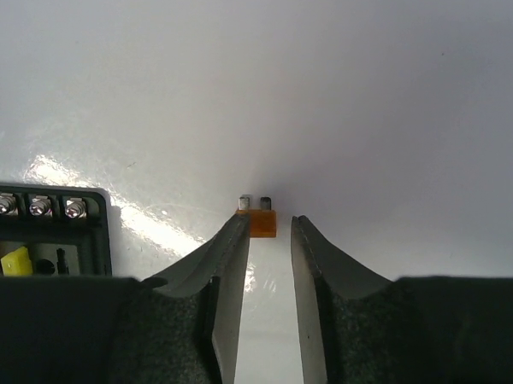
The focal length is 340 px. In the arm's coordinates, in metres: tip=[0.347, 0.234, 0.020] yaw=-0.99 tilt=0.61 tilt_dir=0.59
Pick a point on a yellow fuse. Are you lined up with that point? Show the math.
Yellow fuse: at (15, 262)
Spot straight below the gripper: (263, 219)
Offset right in the picture ≈ -0.098 m
Offset up in the picture ≈ -0.009 m
Picture right, in the arm's axes = (cos(yaw), sin(yaw)) = (cos(-0.99), sin(-0.99)) = (0.549, -0.836)
Picture up, in the arm's axes = (-sin(yaw), cos(yaw)) = (0.836, 0.549)
Move = offset right × picture right + offset up × picture up = -0.098 × (0.549, -0.836) + (-0.009) × (0.836, 0.549) = (-0.061, 0.077) m
Target = tip + move = (0.347, 0.234) + (-0.061, 0.077) = (0.286, 0.311) m
Distance to move = √((-0.061)² + 0.077²) = 0.098 m
Lined up (within 0.02 m)? 0.098 ≥ 0.02, so no
